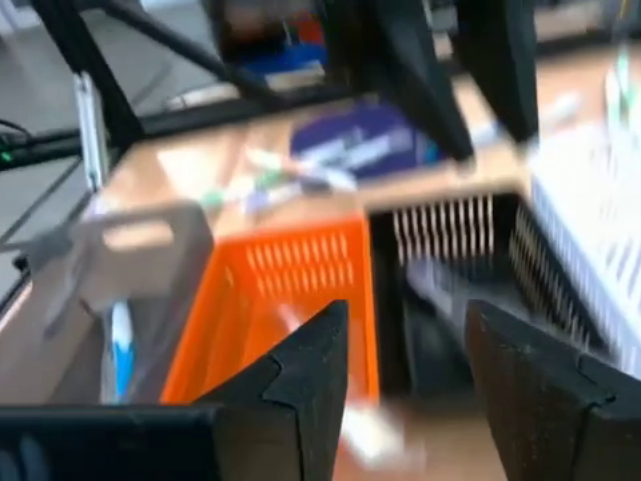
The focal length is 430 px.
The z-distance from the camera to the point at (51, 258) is 13.7 inches.
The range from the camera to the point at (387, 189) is 16.7 inches.
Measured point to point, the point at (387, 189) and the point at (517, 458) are 14.3 inches apart.
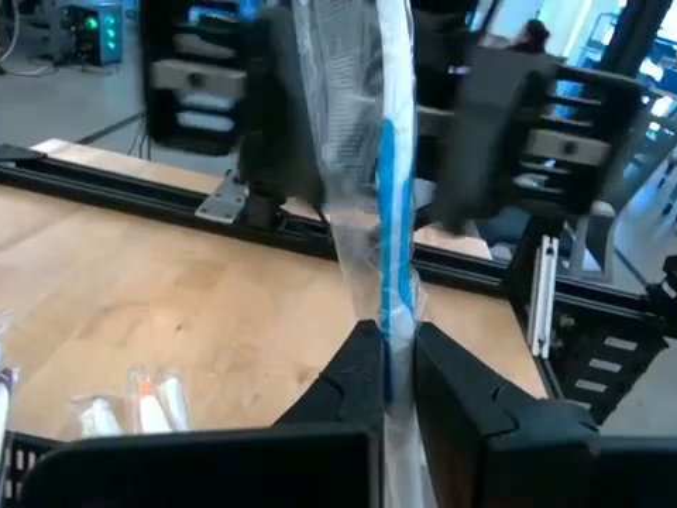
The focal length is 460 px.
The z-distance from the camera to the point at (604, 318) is 24.0 inches.
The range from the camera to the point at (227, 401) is 15.0 inches.
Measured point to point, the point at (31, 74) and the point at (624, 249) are 184.4 inches apart.
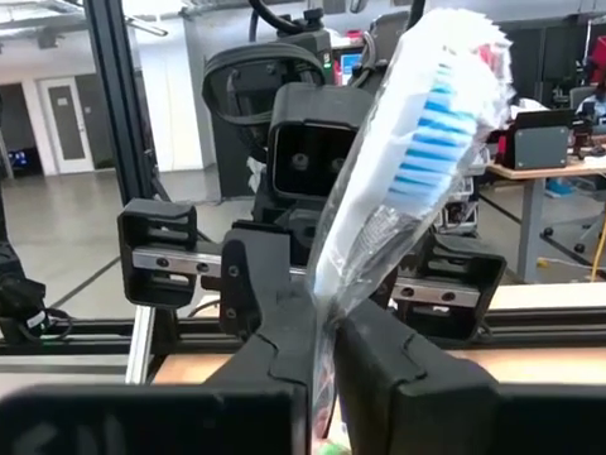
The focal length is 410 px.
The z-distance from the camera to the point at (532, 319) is 23.5 inches.
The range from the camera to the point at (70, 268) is 124.7 inches.
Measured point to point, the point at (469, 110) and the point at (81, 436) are 3.0 inches apart.
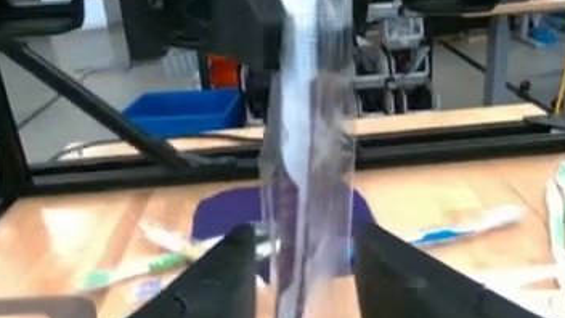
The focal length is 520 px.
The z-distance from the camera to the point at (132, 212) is 23.8 inches.
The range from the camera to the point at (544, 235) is 19.7 inches.
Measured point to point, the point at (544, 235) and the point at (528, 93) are 119.3 inches apart.
